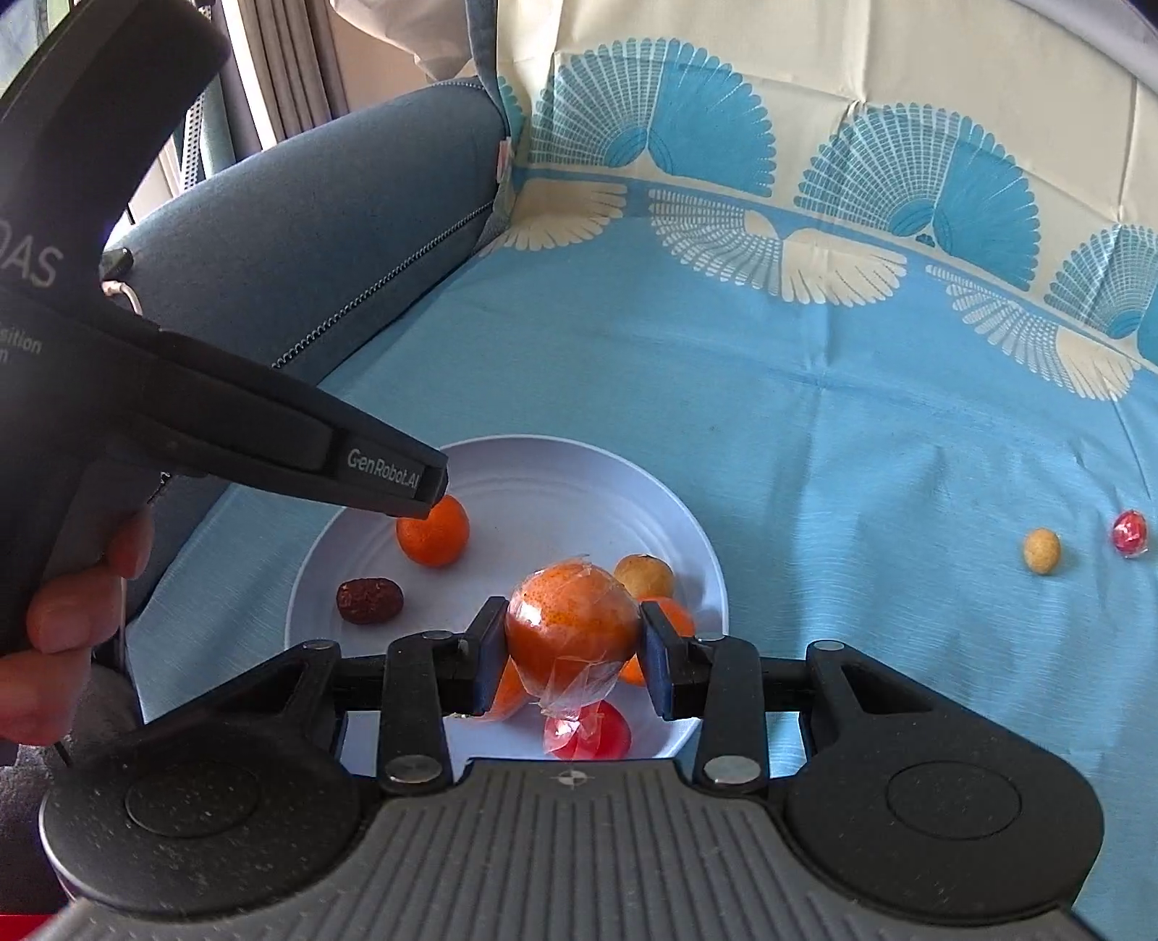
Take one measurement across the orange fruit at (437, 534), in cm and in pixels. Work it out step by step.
Real size: about 3.6 cm
Endpoints: (403, 552), (468, 519)
Apparent size = sqrt((468 - 403)^2 + (552 - 519)^2) = 73 px
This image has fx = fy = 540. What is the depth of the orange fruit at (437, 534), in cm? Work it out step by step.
Distance = focal length * real size / apparent size = 540 * 3.6 / 73 = 26.6 cm
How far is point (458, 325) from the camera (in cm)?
38.9
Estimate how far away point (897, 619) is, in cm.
22.3
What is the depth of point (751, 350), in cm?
36.4
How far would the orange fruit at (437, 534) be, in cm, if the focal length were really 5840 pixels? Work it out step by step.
Distance = focal length * real size / apparent size = 5840 * 3.6 / 73 = 288.0 cm
